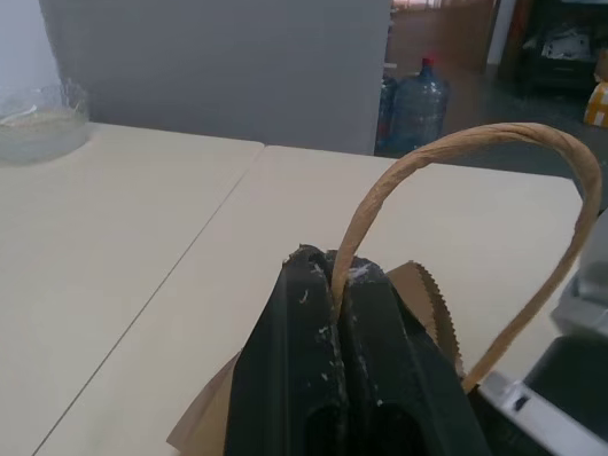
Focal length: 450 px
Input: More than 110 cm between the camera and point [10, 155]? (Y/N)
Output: N.
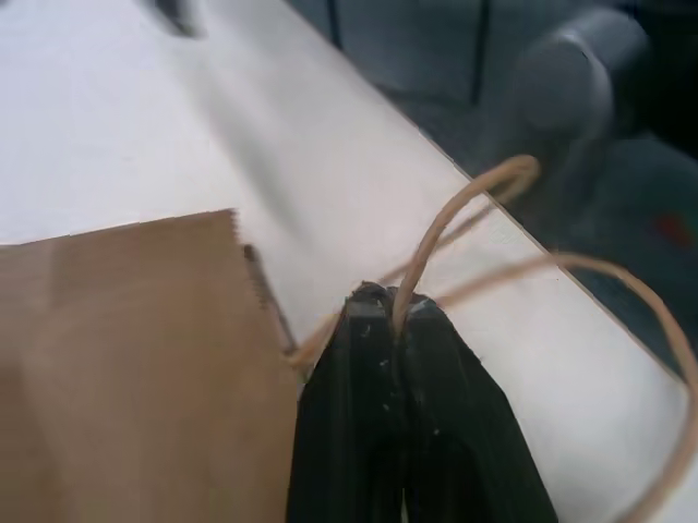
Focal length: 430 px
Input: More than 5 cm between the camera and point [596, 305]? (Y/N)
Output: Y.
